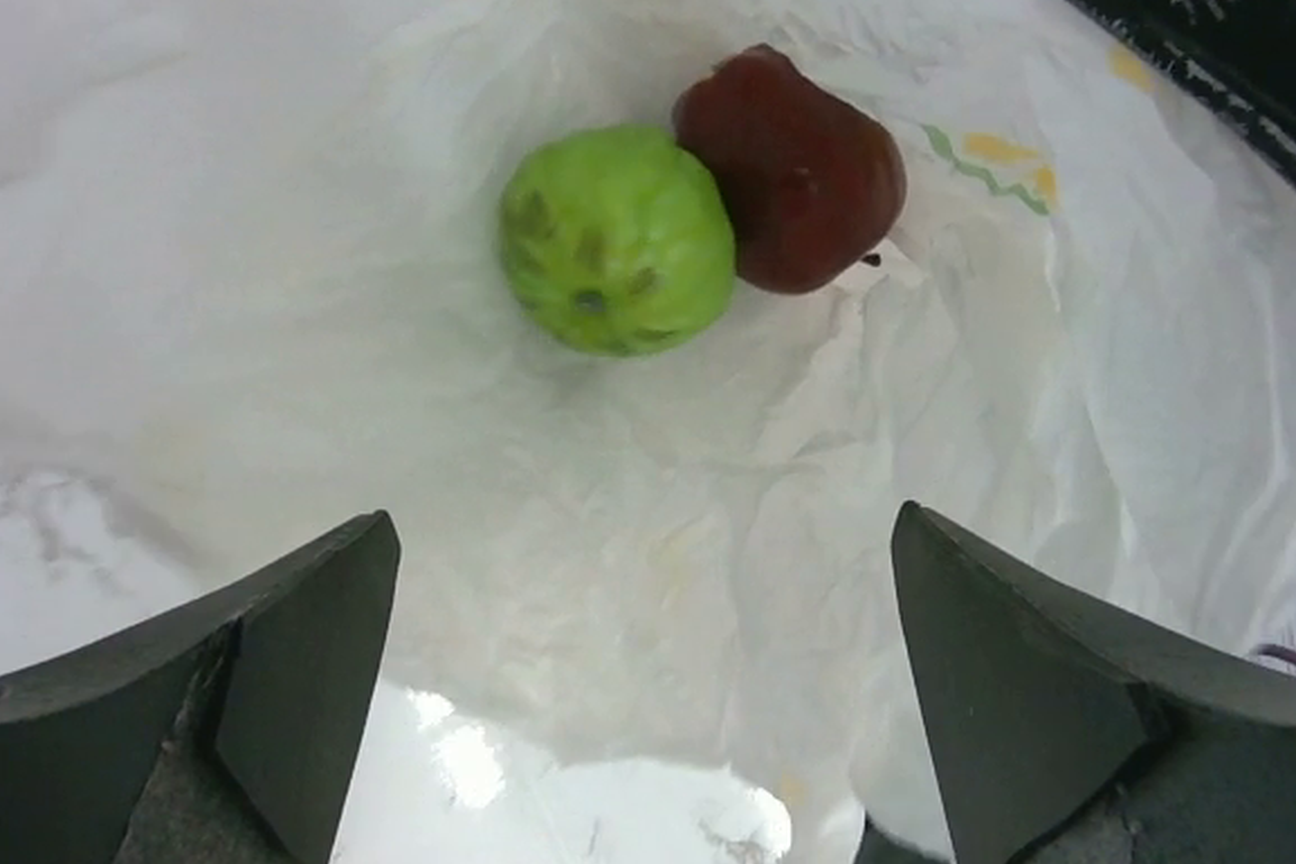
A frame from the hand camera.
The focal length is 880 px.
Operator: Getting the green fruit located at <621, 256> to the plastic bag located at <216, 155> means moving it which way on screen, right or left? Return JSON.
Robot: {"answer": "left"}
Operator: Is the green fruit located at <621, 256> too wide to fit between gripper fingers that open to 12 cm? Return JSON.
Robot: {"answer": false}
